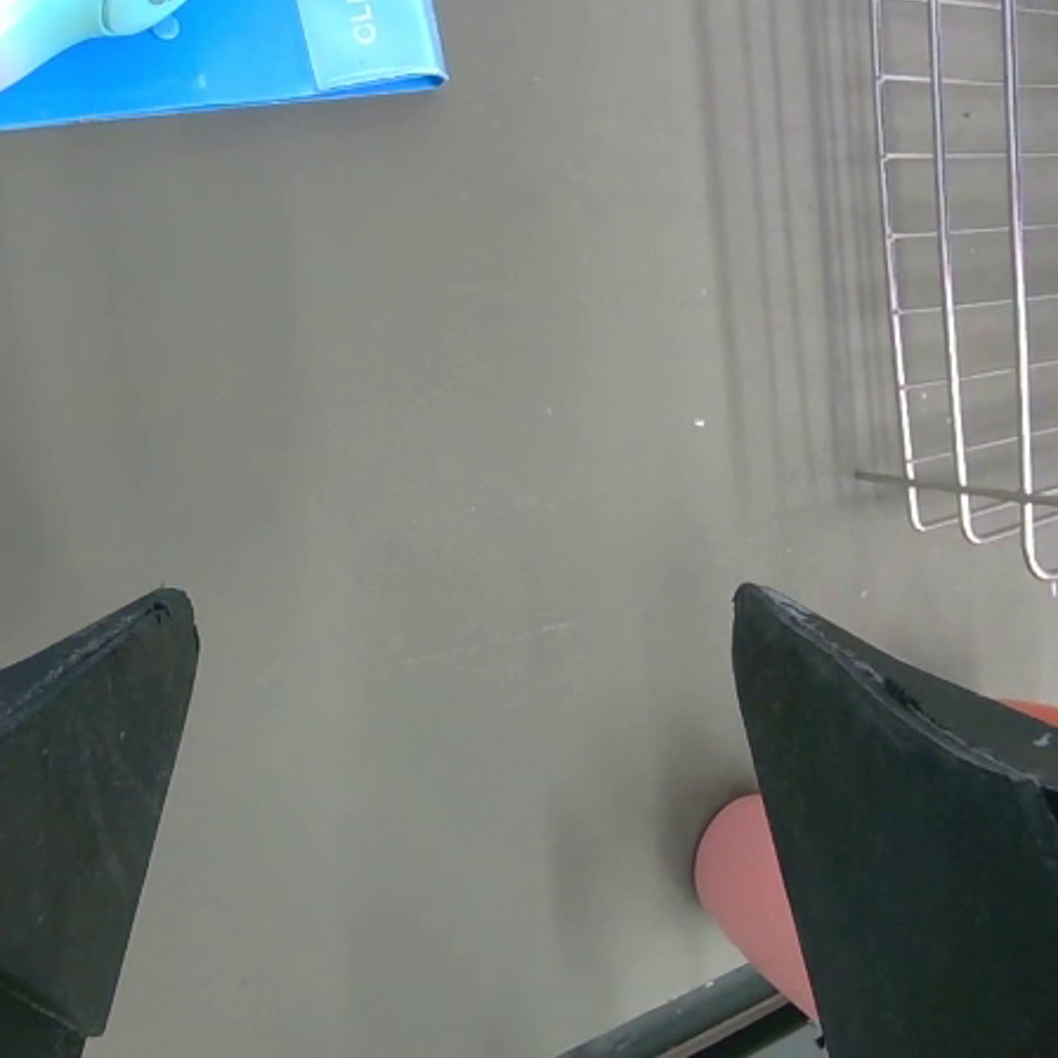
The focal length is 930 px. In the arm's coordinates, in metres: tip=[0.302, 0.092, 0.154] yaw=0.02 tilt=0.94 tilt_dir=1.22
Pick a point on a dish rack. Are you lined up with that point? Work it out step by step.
Dish rack: pixel (1033, 48)
Where the gripper would land if lowered vertically: (256, 551)
Offset right in the picture ≈ 0.366 m
Offset up in the picture ≈ 0.223 m
Picture right, in the arm's axes = (cos(yaw), sin(yaw)) = (cos(0.02), sin(0.02)) = (1.000, 0.020)
Picture up, in the arm's axes = (-sin(yaw), cos(yaw)) = (-0.020, 1.000)
Move = offset right × picture right + offset up × picture up = 0.366 × (1.000, 0.020) + 0.223 × (-0.020, 1.000) = (0.362, 0.230) m
Goal = tip + move = (0.302, 0.092) + (0.362, 0.230) = (0.664, 0.322) m
Length of the move = √(0.362² + 0.230²) = 0.429 m
Lined up (within 0.02 m)? 0.429 ≥ 0.02, so no
